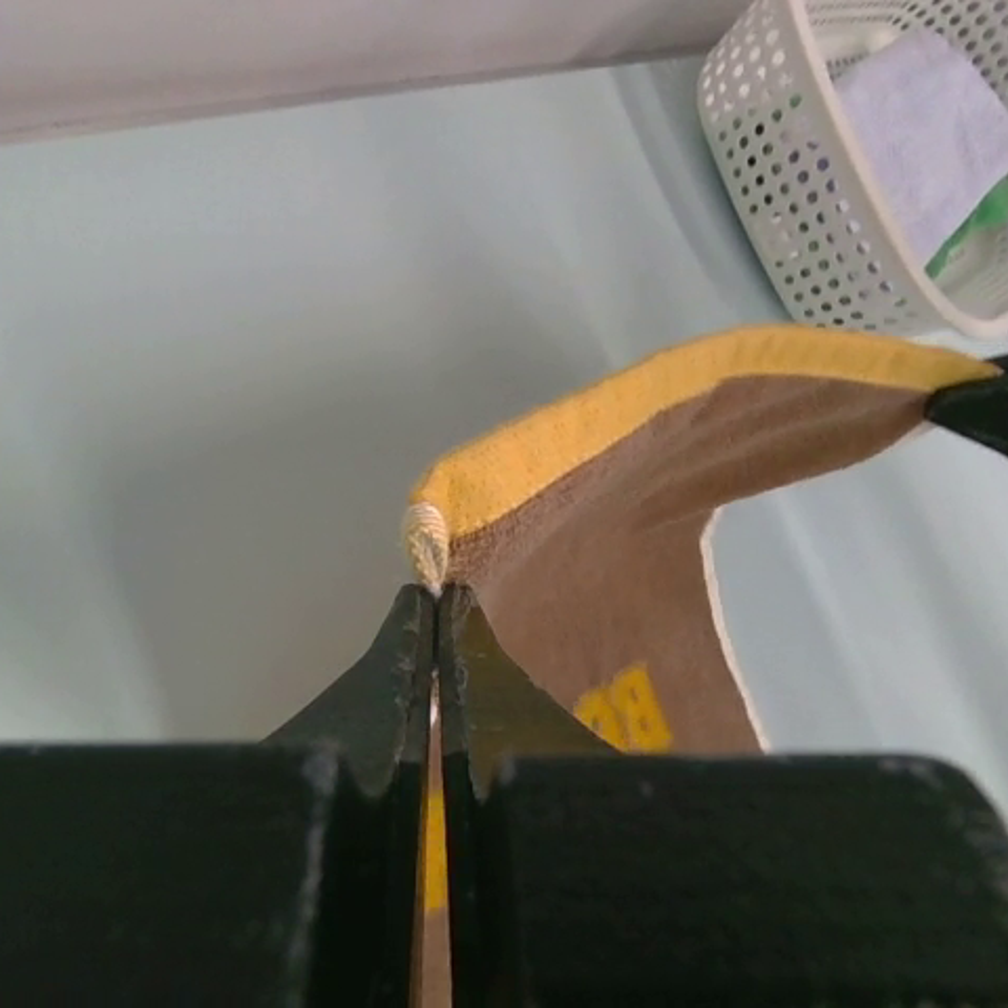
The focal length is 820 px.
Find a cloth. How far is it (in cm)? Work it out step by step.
Pixel: (935, 135)
Opposite edges: (876, 53), (977, 205)
Apparent span = sqrt((977 - 876)^2 + (205 - 53)^2) = 182 px
Actual span ≈ 12.2 cm
Depth = focal length * actual span / apparent span = 820 * 12.2 / 182 = 55.0 cm
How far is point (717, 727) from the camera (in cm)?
36.9
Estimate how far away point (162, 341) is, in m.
0.280
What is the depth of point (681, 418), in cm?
22.6
